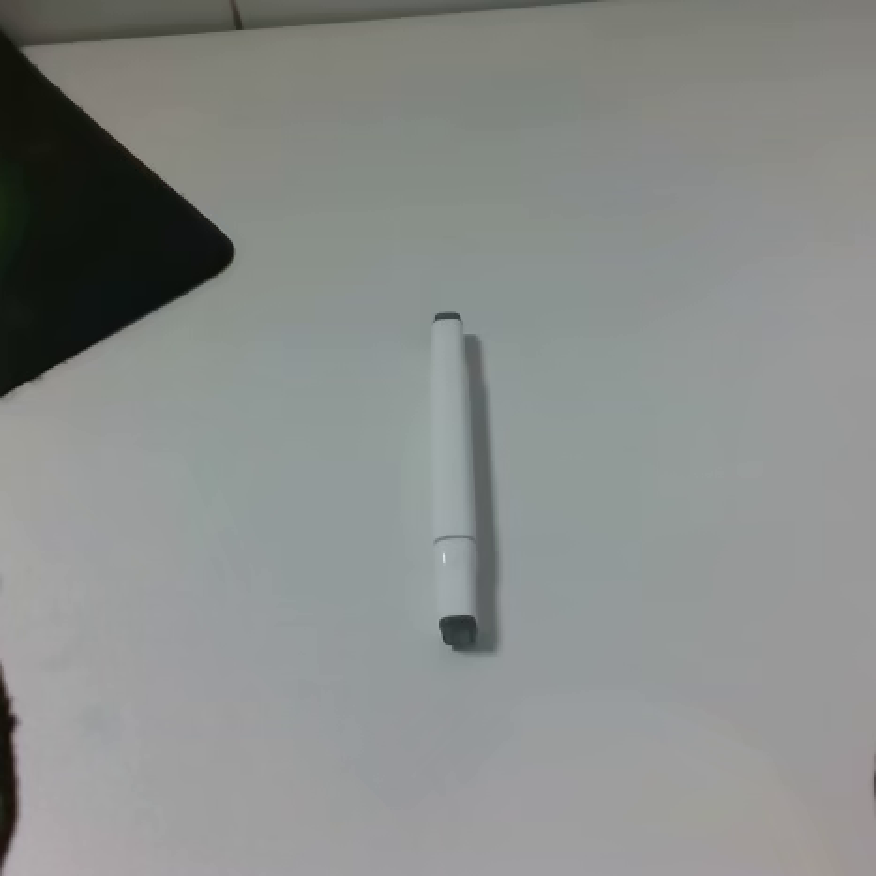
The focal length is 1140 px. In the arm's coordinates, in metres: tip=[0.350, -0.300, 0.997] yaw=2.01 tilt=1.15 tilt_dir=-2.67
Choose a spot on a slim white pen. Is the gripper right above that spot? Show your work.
Slim white pen: at (451, 479)
Spot straight below the gripper: below the picture
Gap right in the picture: about 0.011 m
Gap up in the picture: about 0.223 m
Picture right, in the arm's axes = (cos(yaw), sin(yaw)) = (cos(2.01), sin(2.01)) = (-0.425, 0.905)
Picture up, in the arm's axes = (-sin(yaw), cos(yaw)) = (-0.905, -0.425)
Move = gap right * picture right + gap up * picture up = 0.011 * (-0.425, 0.905) + 0.223 * (-0.905, -0.425) = (-0.206, -0.085) m
New position = tip + move = (0.350, -0.300) + (-0.206, -0.085) = (0.144, -0.385) m
Distance to move = sqrt((-0.206)^2 + (-0.085)^2) = 0.223 m
Lined up (within 0.02 m)? 0.223 >= 0.02, so no
